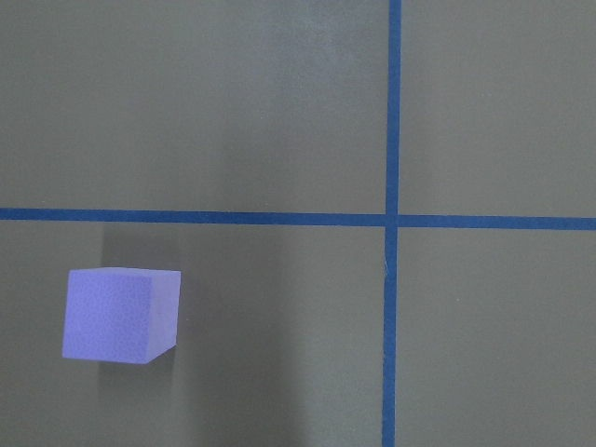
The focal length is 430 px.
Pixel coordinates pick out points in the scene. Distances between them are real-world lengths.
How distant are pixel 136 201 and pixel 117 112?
0.257 feet

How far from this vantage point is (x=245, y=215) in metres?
0.357

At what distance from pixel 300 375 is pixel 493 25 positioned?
0.328 meters

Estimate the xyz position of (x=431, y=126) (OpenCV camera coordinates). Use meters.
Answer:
(0.110, -0.079, 0.353)

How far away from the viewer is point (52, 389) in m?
0.358

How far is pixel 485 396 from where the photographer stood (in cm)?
34.3

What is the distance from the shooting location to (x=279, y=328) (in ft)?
1.154

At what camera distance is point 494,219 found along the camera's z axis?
0.348m

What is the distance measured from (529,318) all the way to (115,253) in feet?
1.125

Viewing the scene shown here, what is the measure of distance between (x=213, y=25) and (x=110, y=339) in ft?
0.865

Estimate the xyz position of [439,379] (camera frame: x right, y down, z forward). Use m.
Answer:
(0.113, 0.127, 0.345)

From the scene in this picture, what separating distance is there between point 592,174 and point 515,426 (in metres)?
0.211

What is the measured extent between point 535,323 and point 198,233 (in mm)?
283

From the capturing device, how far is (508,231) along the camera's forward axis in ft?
1.137

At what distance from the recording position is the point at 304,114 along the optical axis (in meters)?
0.358

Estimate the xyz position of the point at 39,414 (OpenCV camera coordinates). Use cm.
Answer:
(-21.6, 16.2, 35.8)

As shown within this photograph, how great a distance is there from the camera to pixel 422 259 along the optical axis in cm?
34.9

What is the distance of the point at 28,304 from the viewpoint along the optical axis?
1.188 feet
